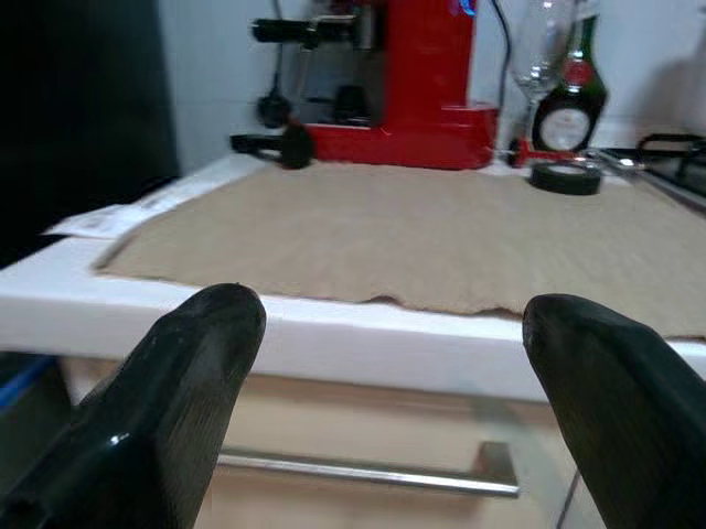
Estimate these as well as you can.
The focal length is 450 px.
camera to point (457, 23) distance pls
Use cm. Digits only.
46.7

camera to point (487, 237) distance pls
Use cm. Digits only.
31.2

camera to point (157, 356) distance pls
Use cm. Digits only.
6.6

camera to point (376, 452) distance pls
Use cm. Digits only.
26.1

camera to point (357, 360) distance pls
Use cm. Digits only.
22.2

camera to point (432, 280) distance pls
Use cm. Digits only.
25.2

